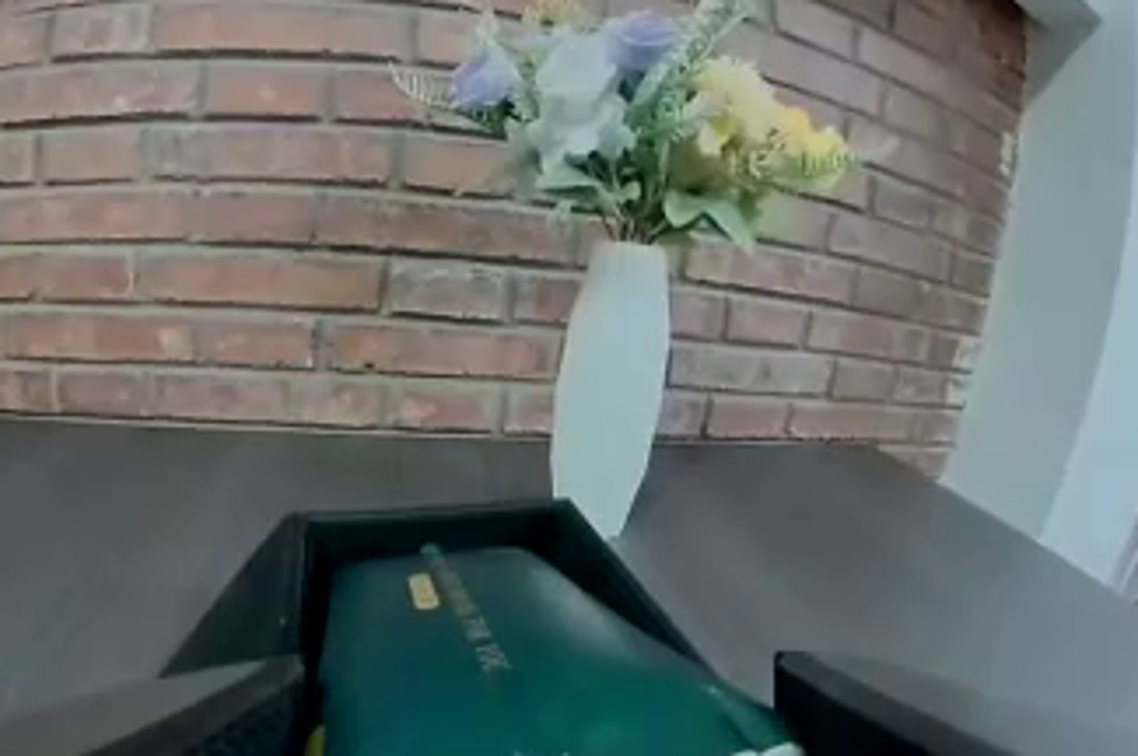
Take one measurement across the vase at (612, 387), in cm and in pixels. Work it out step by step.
Actual size ≈ 7.4 cm
Edge pixels: (557, 376), (663, 397)
Apparent size = √((663 - 557)² + (397 - 376)²) = 108 px
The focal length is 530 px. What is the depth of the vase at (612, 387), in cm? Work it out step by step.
Distance = focal length × actual size / apparent size = 530 × 7.4 / 108 = 36.3 cm
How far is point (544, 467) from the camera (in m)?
0.498
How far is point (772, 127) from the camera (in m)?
0.299
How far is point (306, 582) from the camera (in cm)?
14.1
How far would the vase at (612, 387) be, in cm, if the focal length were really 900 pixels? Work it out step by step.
Distance = focal length × actual size / apparent size = 900 × 7.4 / 108 = 61.7 cm
